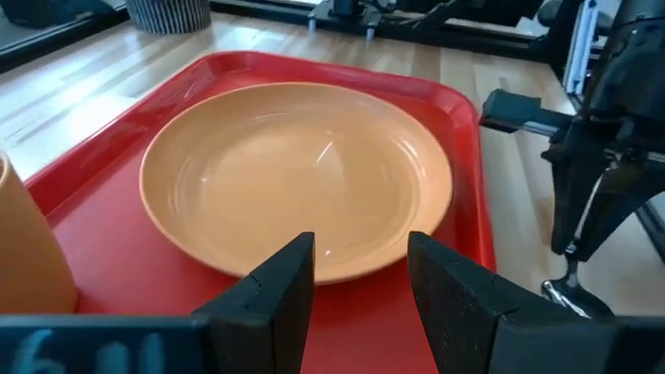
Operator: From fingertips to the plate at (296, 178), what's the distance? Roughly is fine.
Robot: 8 inches.
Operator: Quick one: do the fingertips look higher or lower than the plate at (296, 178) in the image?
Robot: Lower.
